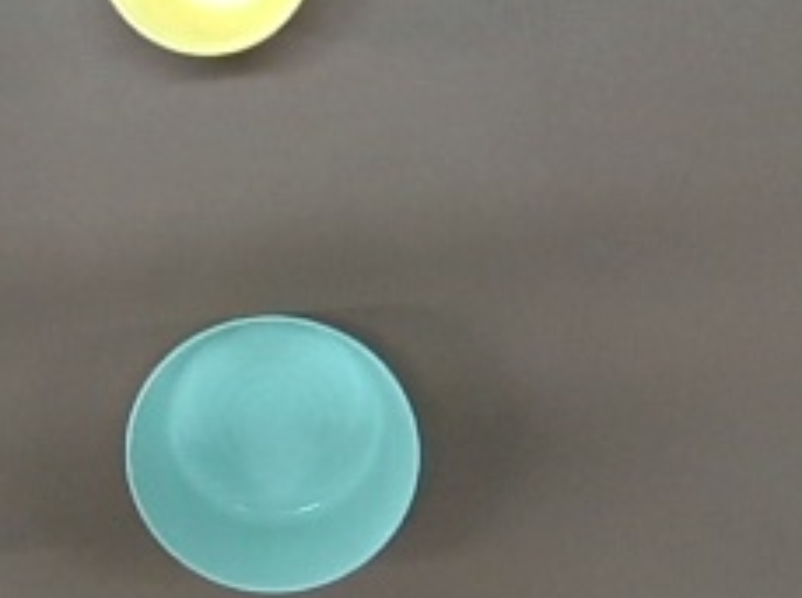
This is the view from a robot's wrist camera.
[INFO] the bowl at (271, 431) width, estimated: 0.124 meters.
